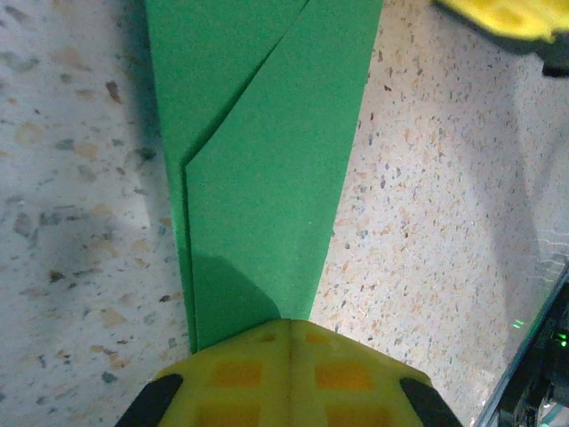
Query: From the camera's point of view, is the point at <380, 134> more than 18 cm away? True or false?
Result: false
Query: Please compare the green paper at <268, 178> and the point at <406, 318> and say which is nearer to the camera.
Result: The green paper at <268, 178>.
Query: please estimate depth for the point at <164, 322>
Measure in centimeters.
Result: It's about 7.2 cm away.
Query: At what distance from the camera does the point at <486, 237> appear, in centimeters?
Result: Looks like 19.2 cm.
Query: i need the depth for the point at <422, 150>
Measure in centimeters.
Result: Close to 13.2 cm.
Query: Estimate the distance from the camera to the point at <188, 246>. Measure in centimeters.
Result: Looks like 7.1 cm.
Query: distance from camera to the point at <144, 27>, in centimeters?
Result: Looks like 6.1 cm.
